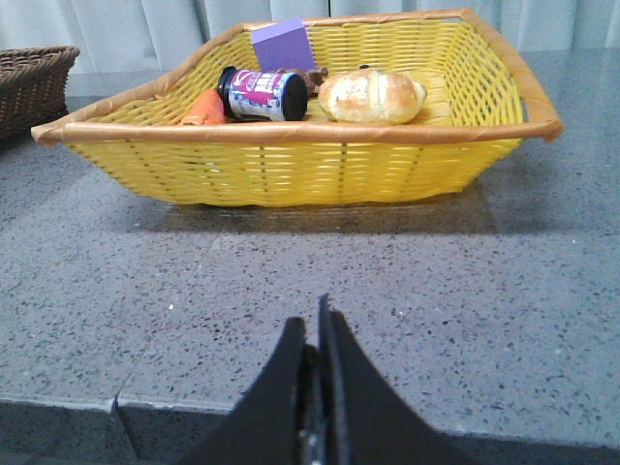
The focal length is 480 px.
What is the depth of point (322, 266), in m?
0.27
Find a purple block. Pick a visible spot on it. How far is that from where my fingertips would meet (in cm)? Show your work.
Where the fingertips would meet: pixel (319, 352), depth ≈ 11.7 cm
Purple block: pixel (281, 44), depth ≈ 51.0 cm
Forward = object depth - fingertip depth = 51.0 - 11.7 = 39.3 cm
Right of the fingertips ≈ -3.0 cm
Down from the fingertips ≈ -22.1 cm
Straight-line distance = √(forward² + right² + down²) = √(39.3² + (-3.0)² + (-22.1)²) = 45.2 cm
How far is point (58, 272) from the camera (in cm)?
28.2
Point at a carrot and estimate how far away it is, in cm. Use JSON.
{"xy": [207, 108], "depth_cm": 38.3}
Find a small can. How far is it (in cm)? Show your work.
Pixel: (255, 96)
Opposite edges: (218, 91), (307, 100)
Span in the image = √((307 - 218)² + (100 - 91)²) = 89 px
True span ≈ 8.7 cm
Depth = focal length × true span / span in the image = 480 × 8.7 / 89 = 46.9 cm
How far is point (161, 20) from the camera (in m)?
0.73
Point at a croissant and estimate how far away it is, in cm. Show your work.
Pixel: (362, 96)
Opposite edges: (319, 92), (423, 99)
Span in the image = √((423 - 319)² + (99 - 92)²) = 104 px
True span ≈ 9.5 cm
Depth = focal length × true span / span in the image = 480 × 9.5 / 104 = 43.8 cm
